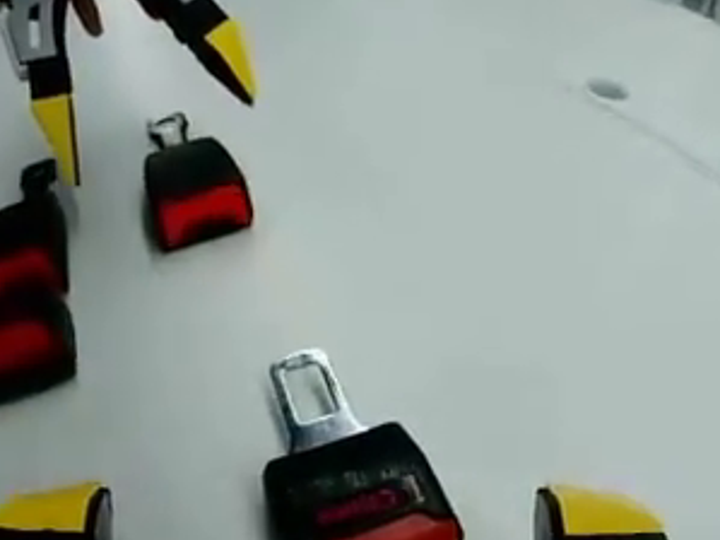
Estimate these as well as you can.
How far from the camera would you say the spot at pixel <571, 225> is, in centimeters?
25.0 cm
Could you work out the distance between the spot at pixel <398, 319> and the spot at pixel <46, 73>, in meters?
0.216 m
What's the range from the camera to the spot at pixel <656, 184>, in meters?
0.280 m
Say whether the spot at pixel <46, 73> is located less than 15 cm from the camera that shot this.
no
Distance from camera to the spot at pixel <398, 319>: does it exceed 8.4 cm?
yes
